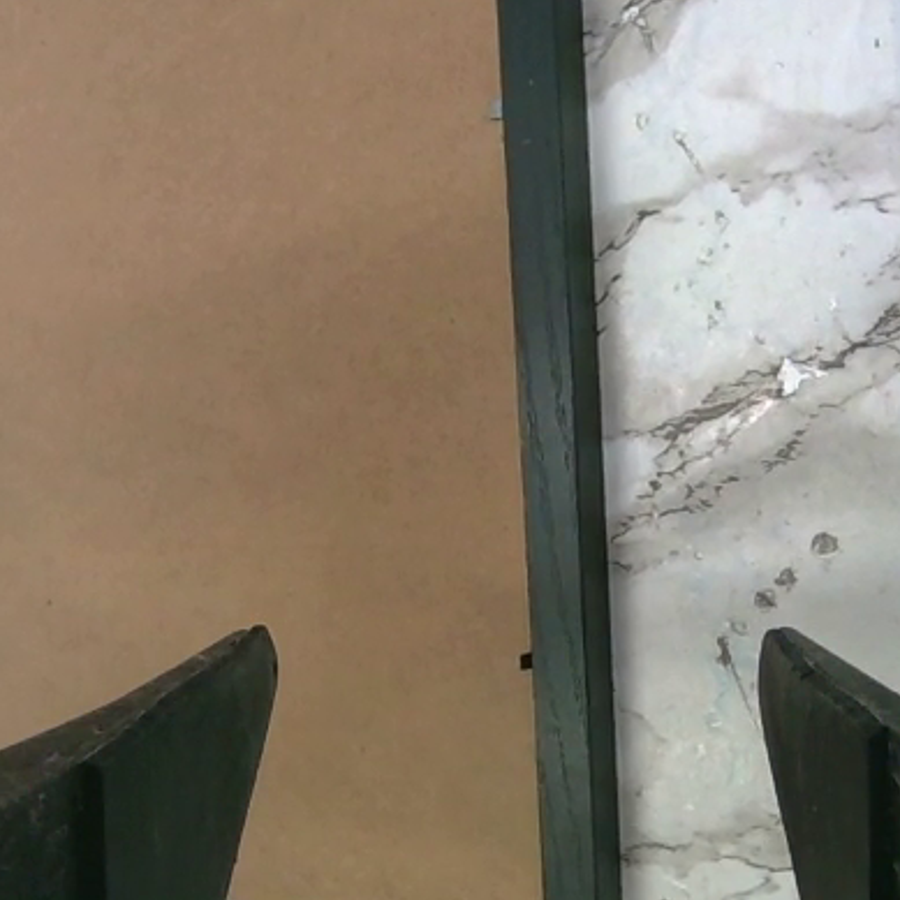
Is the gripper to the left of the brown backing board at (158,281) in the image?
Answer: No.
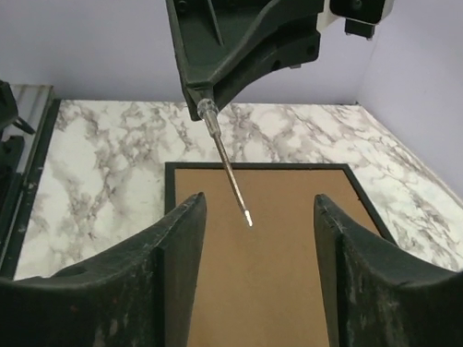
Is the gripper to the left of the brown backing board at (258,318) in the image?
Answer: No.
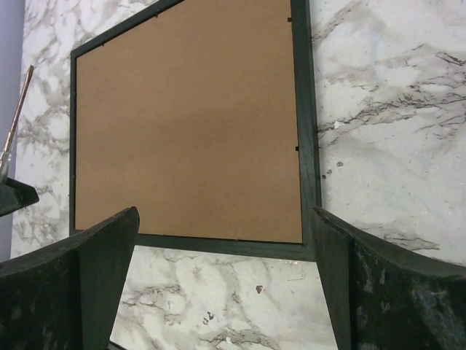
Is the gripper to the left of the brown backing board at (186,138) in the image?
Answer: No.
